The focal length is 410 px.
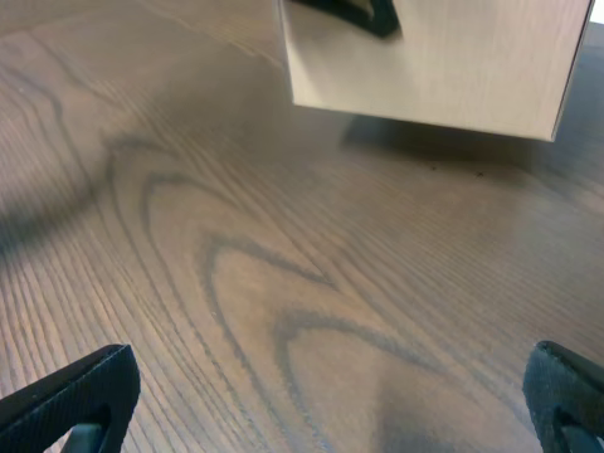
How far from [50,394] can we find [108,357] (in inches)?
0.60

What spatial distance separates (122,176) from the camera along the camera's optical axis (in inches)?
15.55

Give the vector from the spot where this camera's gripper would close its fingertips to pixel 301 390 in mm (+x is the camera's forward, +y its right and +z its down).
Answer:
(135, -6, 58)

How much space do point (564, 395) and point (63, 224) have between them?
38.1cm

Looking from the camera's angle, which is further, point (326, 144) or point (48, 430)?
point (326, 144)

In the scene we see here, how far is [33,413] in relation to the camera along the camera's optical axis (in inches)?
2.74

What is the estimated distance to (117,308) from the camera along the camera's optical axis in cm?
28.7

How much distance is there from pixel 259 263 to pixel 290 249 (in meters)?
0.024

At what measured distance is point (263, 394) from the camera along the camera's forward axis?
0.231 metres

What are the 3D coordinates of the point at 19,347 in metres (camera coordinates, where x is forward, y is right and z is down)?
(0.276, -0.183, 0.079)

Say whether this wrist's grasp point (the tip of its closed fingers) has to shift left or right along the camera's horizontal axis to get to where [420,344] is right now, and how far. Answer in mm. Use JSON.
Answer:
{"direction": "right", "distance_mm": 65}

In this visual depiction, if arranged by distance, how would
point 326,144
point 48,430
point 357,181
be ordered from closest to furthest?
1. point 48,430
2. point 357,181
3. point 326,144

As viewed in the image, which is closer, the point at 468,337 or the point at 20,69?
the point at 468,337

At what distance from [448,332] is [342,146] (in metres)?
0.207

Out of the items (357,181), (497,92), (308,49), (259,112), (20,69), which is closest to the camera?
(497,92)

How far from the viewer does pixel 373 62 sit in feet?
0.884

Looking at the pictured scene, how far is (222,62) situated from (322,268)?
1.259 ft

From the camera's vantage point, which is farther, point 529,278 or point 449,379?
point 529,278

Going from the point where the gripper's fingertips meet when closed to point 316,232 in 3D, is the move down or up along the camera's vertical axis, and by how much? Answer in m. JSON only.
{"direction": "up", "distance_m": 0.030}

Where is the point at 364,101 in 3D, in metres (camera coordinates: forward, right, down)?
(0.292, 0.045, -0.091)

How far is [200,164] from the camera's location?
1.292 feet

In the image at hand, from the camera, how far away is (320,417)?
0.714ft

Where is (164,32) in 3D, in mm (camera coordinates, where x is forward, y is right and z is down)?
(660, -218, -309)

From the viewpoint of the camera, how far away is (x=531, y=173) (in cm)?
32.5

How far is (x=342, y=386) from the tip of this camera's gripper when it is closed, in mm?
144

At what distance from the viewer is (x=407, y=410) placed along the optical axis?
8.37 inches

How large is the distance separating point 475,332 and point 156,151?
338mm
